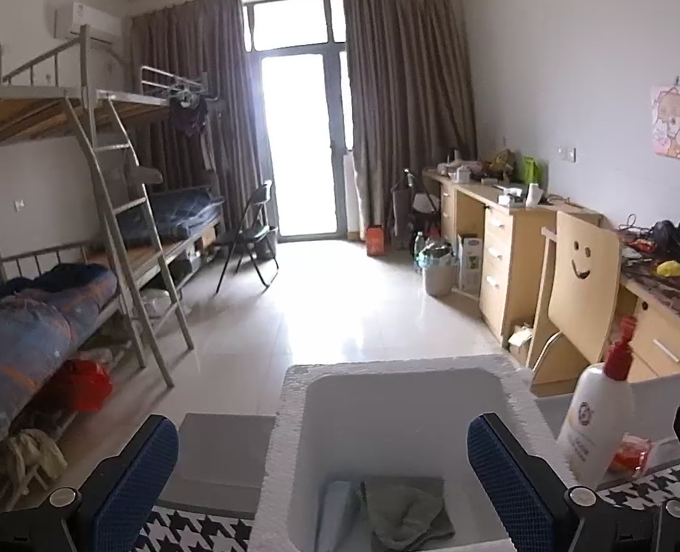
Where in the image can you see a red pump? (595, 424)
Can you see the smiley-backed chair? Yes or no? Yes.
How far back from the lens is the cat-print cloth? Cat-print cloth not visible.
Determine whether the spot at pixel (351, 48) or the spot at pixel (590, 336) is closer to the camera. The spot at pixel (590, 336).
